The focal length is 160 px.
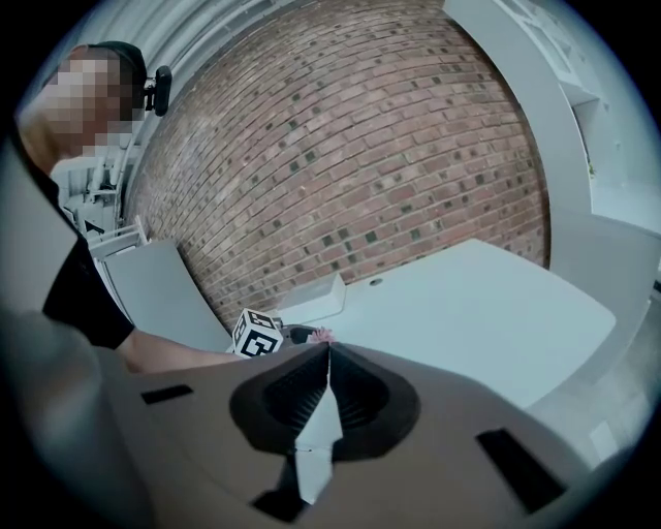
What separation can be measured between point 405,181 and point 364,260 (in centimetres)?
36.9

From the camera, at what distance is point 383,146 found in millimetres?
494

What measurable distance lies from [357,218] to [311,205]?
20.4cm

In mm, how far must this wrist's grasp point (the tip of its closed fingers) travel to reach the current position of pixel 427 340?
288

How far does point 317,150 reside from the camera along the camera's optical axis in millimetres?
541

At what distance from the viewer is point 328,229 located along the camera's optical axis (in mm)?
655

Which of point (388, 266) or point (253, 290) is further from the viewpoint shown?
point (253, 290)

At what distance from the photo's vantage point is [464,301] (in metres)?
0.31

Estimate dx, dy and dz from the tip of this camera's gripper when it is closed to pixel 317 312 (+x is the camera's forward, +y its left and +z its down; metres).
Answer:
(0.441, 0.051, 0.113)

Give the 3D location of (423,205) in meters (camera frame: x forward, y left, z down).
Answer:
(0.547, -0.360, -0.246)

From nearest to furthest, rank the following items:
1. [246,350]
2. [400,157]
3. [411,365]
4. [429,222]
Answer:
1. [411,365]
2. [246,350]
3. [400,157]
4. [429,222]

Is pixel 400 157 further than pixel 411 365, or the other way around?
pixel 400 157

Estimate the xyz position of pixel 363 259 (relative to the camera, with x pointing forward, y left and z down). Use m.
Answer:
(0.675, -0.129, -0.030)

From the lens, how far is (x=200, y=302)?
0.87 metres

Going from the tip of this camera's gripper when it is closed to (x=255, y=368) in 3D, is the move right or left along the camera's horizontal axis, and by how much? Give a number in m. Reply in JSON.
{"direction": "left", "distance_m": 0.032}

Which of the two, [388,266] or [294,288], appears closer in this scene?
[388,266]

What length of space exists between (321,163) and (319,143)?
88 mm

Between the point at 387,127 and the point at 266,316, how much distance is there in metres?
0.75

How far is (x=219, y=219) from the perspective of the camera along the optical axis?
73.3 cm

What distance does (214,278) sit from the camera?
2.953 feet

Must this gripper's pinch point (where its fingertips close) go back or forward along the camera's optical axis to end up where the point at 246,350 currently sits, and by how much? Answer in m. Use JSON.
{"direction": "forward", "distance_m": 0.118}

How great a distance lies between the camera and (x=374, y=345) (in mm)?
341

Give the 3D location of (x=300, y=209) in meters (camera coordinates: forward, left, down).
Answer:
(0.643, 0.146, -0.250)

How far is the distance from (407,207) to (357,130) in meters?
0.36

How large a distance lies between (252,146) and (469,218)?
40.00 inches

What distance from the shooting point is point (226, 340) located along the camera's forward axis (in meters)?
0.94

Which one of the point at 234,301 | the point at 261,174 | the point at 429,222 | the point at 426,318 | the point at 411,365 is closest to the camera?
the point at 411,365
